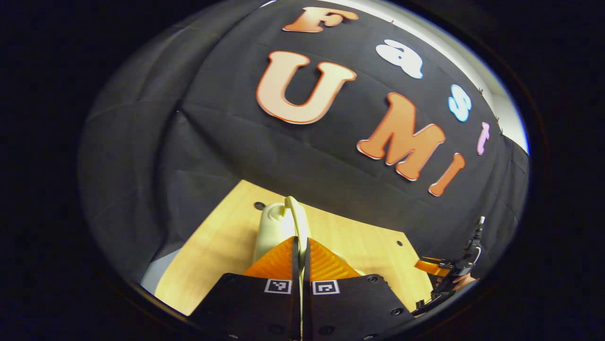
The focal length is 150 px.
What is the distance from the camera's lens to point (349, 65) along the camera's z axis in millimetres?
441

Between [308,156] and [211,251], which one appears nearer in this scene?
[211,251]

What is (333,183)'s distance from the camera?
711 millimetres

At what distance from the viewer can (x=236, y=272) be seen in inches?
12.68

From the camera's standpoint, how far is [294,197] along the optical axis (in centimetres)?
79.5

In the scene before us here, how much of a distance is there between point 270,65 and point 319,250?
0.693m

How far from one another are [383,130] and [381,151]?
0.363ft

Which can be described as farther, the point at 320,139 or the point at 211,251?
the point at 320,139

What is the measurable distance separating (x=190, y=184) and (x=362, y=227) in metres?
1.067

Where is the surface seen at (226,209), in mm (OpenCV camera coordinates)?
(-313, 169, 559)

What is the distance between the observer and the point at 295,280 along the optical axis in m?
0.071

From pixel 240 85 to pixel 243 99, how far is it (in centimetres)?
7.5

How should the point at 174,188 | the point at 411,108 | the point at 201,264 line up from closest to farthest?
the point at 201,264, the point at 411,108, the point at 174,188

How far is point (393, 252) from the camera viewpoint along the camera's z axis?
66.0 cm

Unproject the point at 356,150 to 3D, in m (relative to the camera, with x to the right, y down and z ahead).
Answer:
(0.237, -0.109, 0.617)

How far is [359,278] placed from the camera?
63 mm

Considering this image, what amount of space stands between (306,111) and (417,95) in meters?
0.526

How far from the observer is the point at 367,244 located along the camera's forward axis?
0.682 meters

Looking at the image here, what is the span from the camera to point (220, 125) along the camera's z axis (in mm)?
609

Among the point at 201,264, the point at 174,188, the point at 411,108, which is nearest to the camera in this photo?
the point at 201,264

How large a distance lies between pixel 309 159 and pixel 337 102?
30.9 cm

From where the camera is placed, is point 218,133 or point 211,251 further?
point 218,133

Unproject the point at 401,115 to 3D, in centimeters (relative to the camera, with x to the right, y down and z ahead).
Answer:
(43.5, -28.4, 50.6)
